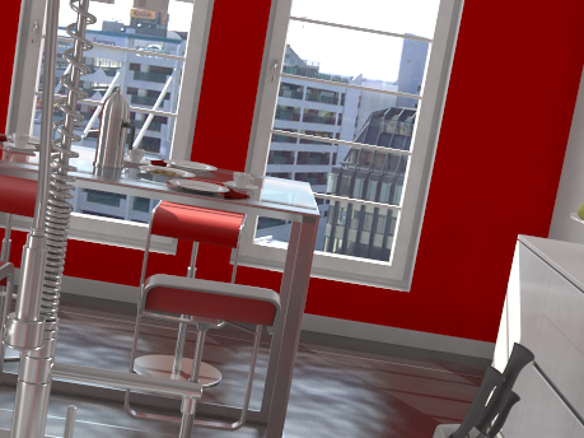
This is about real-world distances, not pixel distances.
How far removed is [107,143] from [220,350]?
180cm

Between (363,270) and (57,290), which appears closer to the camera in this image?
(57,290)

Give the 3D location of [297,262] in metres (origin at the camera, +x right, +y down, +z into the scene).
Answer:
(0.02, 0.15, 3.89)

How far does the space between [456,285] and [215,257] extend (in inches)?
52.3

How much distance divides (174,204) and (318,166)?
133 centimetres

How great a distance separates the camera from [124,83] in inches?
240

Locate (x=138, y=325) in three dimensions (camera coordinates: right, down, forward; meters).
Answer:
(-0.49, 0.34, 3.57)

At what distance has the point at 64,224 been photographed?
1.32m

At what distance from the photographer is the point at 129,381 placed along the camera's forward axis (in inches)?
53.5

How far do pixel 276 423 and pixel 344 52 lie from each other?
108 inches

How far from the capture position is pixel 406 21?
20.0 feet

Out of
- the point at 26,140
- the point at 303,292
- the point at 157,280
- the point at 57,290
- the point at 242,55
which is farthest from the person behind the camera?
the point at 242,55

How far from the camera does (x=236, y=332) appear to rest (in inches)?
233

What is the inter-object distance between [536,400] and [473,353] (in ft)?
6.38

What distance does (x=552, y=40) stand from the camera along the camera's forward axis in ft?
19.7

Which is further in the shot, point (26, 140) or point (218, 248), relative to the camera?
point (218, 248)

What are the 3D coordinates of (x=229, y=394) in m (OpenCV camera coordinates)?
(-0.27, 0.77, 4.93)

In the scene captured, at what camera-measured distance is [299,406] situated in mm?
4920

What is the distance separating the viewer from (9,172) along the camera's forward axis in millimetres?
3772

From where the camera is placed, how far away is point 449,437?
1615 mm

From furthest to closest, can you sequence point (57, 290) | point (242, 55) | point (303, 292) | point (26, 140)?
point (242, 55) → point (26, 140) → point (303, 292) → point (57, 290)

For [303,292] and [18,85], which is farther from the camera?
[18,85]

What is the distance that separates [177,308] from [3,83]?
123 inches
